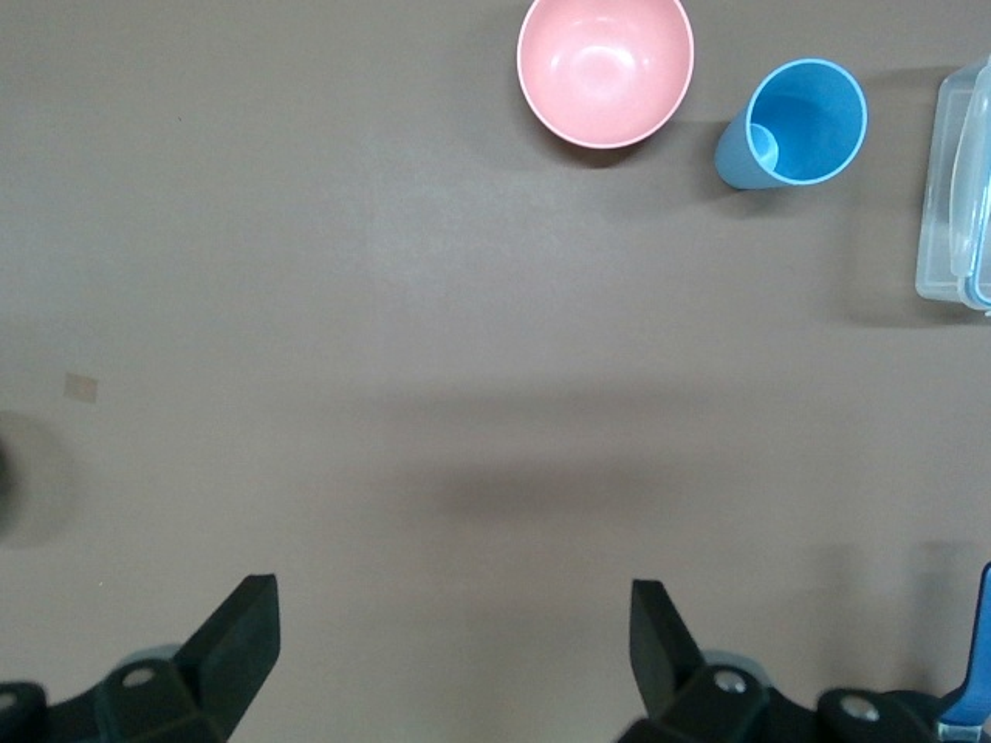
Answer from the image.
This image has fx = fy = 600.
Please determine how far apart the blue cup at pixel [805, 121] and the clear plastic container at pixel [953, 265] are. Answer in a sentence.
I get 162 millimetres.
